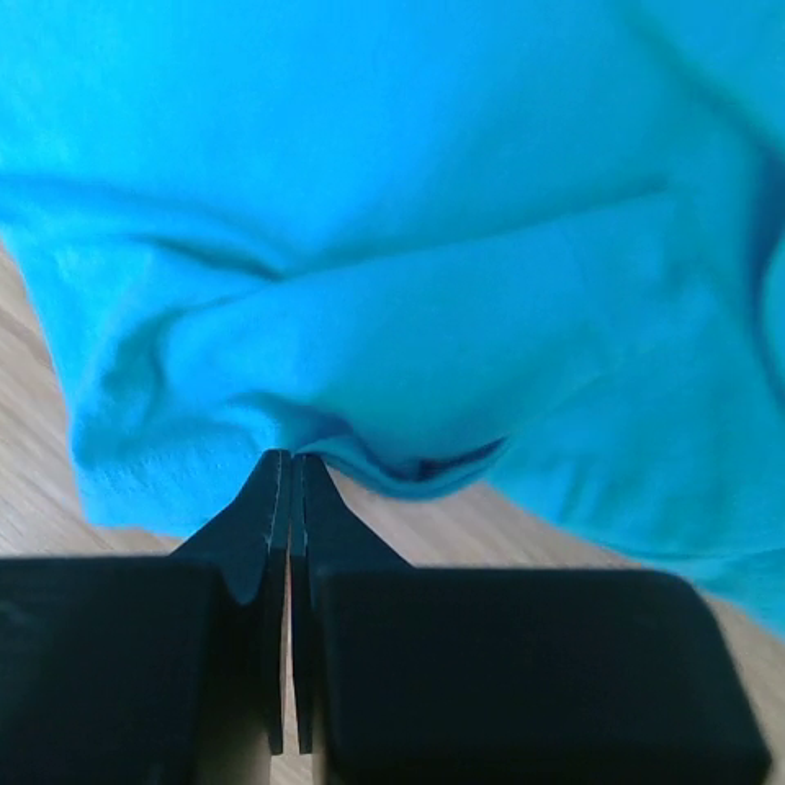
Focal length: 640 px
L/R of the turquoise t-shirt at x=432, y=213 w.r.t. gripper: right
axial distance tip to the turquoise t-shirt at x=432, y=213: 0.042 meters
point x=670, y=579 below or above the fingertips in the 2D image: below
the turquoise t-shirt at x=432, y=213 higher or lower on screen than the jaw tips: higher
